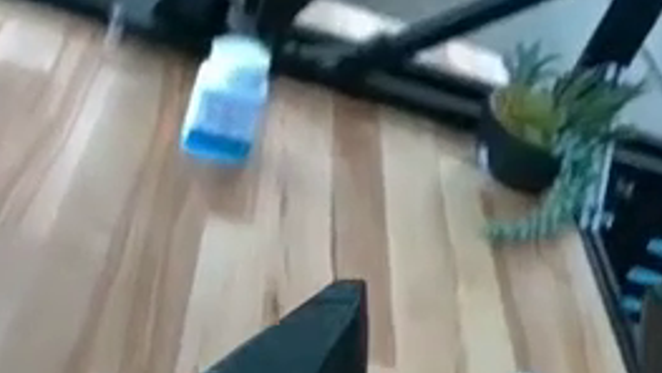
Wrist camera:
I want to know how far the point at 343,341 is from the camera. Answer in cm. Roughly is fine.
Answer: The z-distance from the camera to the point at 343,341 is 9 centimetres.
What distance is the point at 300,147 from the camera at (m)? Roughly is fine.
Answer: In camera coordinates, the point at 300,147 has a depth of 0.66 metres.
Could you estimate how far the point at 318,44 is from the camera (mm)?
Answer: The distance between the lens and the point at 318,44 is 752 millimetres.
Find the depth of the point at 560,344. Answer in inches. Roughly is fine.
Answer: Looking through the camera, the point at 560,344 is about 23 inches away.
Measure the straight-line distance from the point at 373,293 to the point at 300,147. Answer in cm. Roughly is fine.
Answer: Measured in 3D, the distance from the point at 373,293 to the point at 300,147 is 16 centimetres.
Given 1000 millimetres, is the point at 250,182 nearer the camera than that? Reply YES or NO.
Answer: YES
